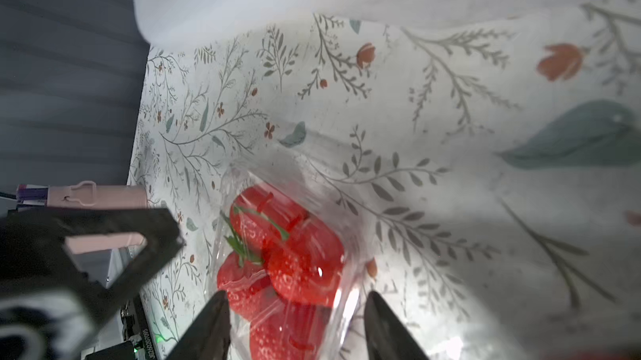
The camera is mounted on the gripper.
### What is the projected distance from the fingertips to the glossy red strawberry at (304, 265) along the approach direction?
The glossy red strawberry at (304, 265): 0.8 inches.

